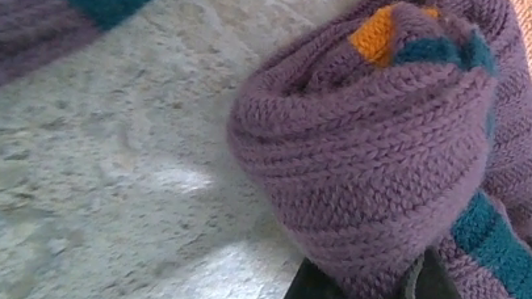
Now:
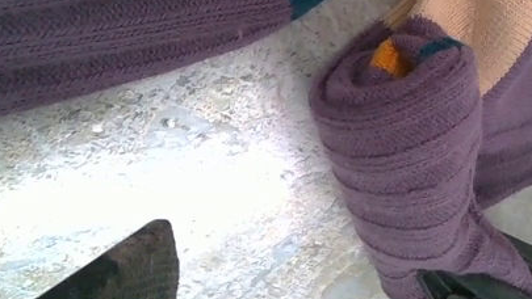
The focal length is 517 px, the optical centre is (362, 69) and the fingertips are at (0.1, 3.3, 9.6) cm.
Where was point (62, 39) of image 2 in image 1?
out of view
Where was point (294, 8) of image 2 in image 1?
[73, 0]
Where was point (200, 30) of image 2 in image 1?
out of view
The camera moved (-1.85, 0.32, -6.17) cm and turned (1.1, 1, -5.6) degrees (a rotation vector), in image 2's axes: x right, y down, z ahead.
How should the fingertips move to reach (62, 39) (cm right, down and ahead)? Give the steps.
Match in image 1: out of view, so can't triangulate
Depth: about 10.2 cm
Right of the camera = (x - centre x) * depth / focal length = (62 - 362) * 10.2 / 517 = -5.9 cm
Down from the camera = (y - centre y) * depth / focal length = (39 - 69) * 10.2 / 517 = -0.6 cm
From the fingertips = (right, down, depth) - fingertips = (-5.9, -0.6, 10.2) - (0.1, 3.3, 9.6) = (-6.0, -3.9, 0.6) cm
Would the fingertips close on that exact spot? no
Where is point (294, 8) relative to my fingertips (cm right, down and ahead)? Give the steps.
Match in image 1: (73, 0)
Lens distortion: small
Without the rotation = (73, 0) rotated by (-1.1, -1, 5.6) degrees = (70, -19)
Parallax in x = 70 - 294 = -224 px
Pixels from centre = 70 - 362 = -292 px
Depth = (focal length * move right - pixels from centre * move ahead) / parallax = (517 * (-1.85) - (-292) * (-6.17)) / (-224) = (-956.45 - 1801.64) / (-224) = -2758.09 / (-224) = 12.3 cm
Right of the camera = (x - centre x) * depth / focal length = (294 - 362) * 12.3 / 517 = -1.6 cm
Down from the camera = (y - centre y) * depth / focal length = (8 - 69) * 12.3 / 517 = -1.5 cm
From the fingertips = (right, down, depth) - fingertips = (-1.6, -1.5, 12.3) - (0.1, 3.3, 9.6) = (-1.7, -4.8, 2.7) cm
Would the fingertips close on that exact spot? no
